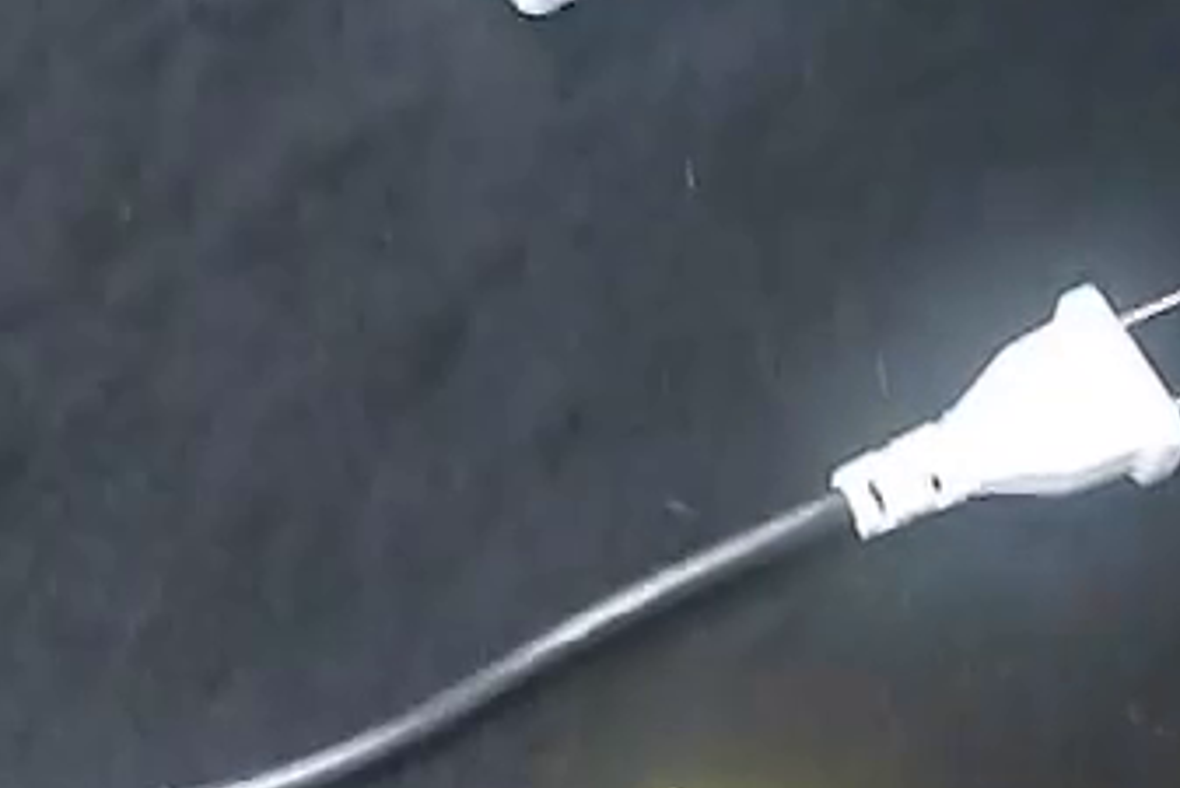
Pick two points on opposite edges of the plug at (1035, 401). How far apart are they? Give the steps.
Physical span: about 2.0 cm
Endpoints: (999, 355), (1099, 485)
Span in pixels = sqrt((1099 - 999)^2 + (485 - 355)^2) = 164 px
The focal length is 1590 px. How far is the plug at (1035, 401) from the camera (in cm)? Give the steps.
Distance = focal length * physical span / span in pixels = 1590 * 2.0 / 164 = 19.4 cm
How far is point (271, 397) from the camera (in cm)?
21.8
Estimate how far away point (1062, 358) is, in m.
0.189
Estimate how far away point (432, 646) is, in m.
0.204
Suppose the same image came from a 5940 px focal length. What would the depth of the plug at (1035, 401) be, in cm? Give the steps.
Distance = focal length * physical span / span in pixels = 5940 * 2.0 / 164 = 72.4 cm
